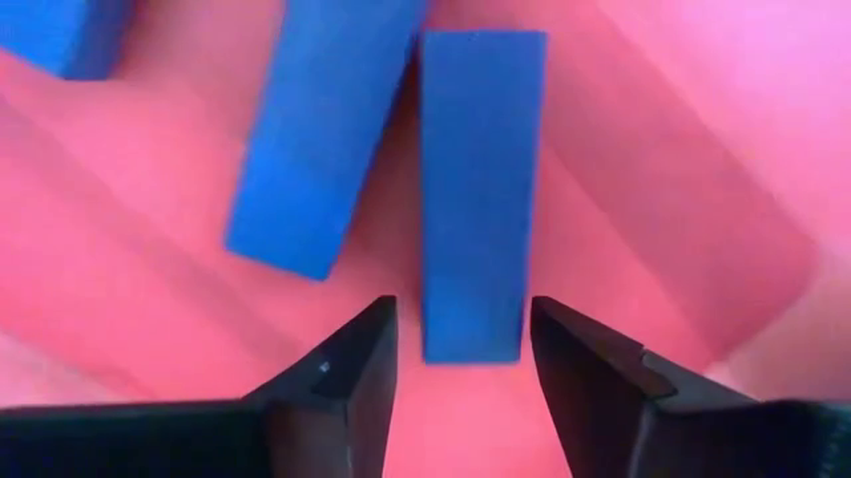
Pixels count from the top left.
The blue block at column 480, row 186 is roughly 24 millimetres across.
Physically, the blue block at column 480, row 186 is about 74 millimetres in length.
